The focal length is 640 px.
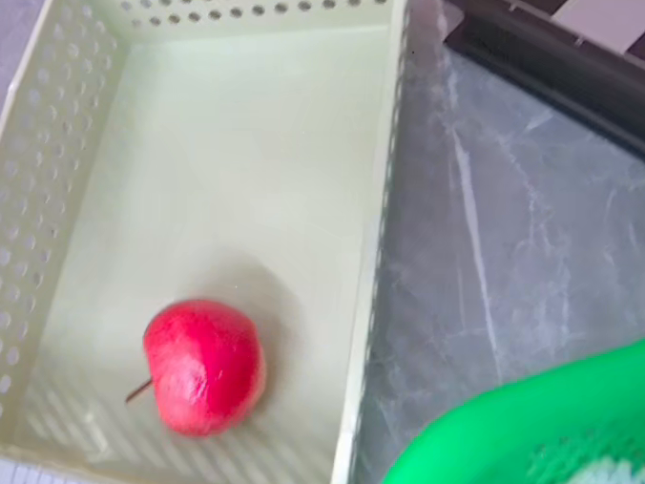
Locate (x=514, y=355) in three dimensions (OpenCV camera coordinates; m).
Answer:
(0.081, 0.047, 0.317)

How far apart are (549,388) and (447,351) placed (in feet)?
0.36

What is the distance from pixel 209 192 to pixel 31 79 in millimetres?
122

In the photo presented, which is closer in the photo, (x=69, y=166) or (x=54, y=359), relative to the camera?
(x=54, y=359)

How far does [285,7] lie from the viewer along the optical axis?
0.39 m

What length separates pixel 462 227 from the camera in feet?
1.13

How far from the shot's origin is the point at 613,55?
1.067ft

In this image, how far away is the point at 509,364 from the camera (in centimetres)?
31.7

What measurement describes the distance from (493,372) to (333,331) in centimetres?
7.3

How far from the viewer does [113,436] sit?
33.1 cm

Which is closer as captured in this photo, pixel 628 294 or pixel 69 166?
pixel 628 294

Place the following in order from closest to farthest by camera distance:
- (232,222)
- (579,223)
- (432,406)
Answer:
(432,406) → (579,223) → (232,222)

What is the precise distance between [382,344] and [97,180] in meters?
0.20

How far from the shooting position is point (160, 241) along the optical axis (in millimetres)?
372

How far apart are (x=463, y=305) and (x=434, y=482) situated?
12.9 cm

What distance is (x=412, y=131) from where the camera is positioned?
372 millimetres

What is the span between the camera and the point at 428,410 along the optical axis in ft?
1.03

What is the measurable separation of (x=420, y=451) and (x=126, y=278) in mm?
214

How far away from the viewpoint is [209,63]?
0.42 metres

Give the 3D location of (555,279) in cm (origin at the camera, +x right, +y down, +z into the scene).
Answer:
(10.1, 1.6, 32.8)

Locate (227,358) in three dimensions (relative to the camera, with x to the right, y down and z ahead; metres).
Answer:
(-0.043, 0.048, 0.281)

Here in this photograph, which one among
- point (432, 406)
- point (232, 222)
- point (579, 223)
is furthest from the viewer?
point (232, 222)

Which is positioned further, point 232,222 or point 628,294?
point 232,222
